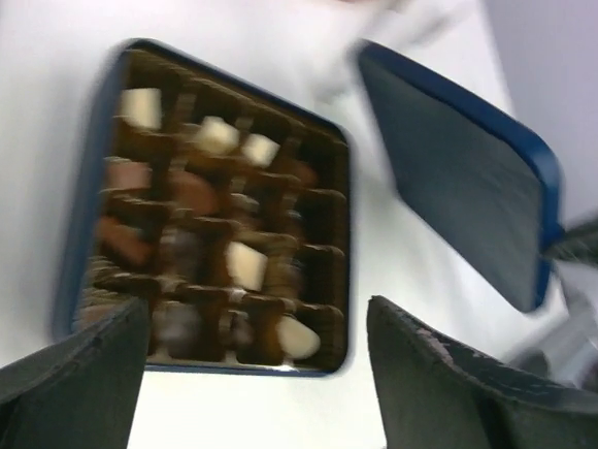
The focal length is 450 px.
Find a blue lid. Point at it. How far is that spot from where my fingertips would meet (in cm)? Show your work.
Where the fingertips would meet: at (256, 305), depth ≈ 14.9 cm
Blue lid: at (475, 167), depth ≈ 27.6 cm
Ahead = object depth - fingertip depth = 27.6 - 14.9 = 12.7 cm
Right of the fingertips ≈ 13.5 cm
Down from the fingertips ≈ -6.9 cm
Total distance = √(ahead² + right² + down²) = √(12.7² + 13.5² + (-6.9)²) = 19.8 cm
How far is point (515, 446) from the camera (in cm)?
6.3
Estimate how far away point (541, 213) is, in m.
0.24
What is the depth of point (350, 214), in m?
0.33
